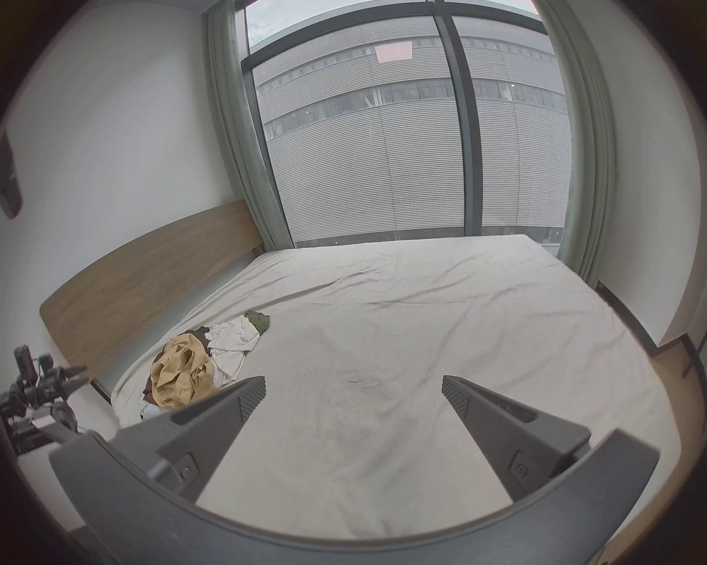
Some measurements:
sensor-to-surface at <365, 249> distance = 1164 mm.
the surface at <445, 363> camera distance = 407 mm.
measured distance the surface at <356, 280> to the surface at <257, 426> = 641 mm.
